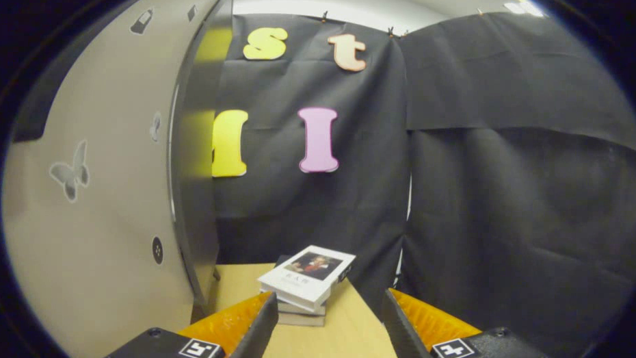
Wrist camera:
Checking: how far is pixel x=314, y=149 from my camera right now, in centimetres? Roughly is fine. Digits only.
87

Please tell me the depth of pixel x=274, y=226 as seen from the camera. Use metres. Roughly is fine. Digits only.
0.82

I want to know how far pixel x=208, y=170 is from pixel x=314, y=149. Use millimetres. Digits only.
427

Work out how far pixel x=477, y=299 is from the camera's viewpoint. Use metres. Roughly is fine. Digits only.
0.53

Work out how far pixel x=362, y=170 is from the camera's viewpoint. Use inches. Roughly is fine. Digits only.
37

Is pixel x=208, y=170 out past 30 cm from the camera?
yes

